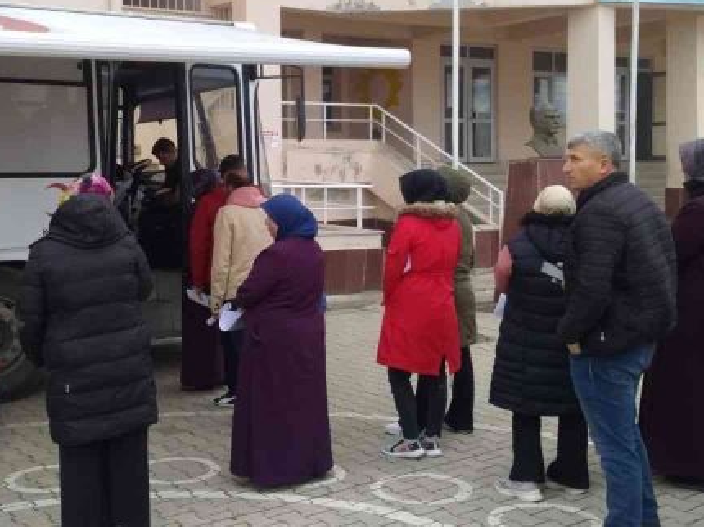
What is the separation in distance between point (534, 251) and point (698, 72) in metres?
14.2

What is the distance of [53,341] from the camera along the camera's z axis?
167 inches

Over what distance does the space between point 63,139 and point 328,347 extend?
3.39 meters

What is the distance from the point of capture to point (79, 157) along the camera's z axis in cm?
713

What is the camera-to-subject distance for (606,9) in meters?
16.4

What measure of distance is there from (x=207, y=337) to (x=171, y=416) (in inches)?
30.9

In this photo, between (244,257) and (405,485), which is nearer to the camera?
(405,485)

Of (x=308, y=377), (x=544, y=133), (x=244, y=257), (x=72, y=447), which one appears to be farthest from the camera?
(x=544, y=133)

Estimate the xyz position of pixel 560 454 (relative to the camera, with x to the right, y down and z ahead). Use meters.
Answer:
(1.08, 0.99, 5.48)

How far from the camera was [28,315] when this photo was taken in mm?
4203

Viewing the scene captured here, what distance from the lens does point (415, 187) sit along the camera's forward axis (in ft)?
18.6

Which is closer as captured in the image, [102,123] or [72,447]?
[72,447]

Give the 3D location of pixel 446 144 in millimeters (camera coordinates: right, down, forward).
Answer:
(1839, -2349, 19818)

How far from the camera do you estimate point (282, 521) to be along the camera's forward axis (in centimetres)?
497

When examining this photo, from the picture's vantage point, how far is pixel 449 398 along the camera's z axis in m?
7.35

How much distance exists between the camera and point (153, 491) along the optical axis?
533 cm

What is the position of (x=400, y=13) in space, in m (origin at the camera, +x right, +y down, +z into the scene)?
(0.79, -4.10, 16.27)

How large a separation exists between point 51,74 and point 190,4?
884 cm

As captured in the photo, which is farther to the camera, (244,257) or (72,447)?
(244,257)

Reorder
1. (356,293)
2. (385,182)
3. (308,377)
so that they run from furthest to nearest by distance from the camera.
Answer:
(385,182)
(356,293)
(308,377)

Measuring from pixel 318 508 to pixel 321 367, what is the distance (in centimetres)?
70

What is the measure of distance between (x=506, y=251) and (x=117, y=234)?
6.75 feet

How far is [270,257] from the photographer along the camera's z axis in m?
5.19
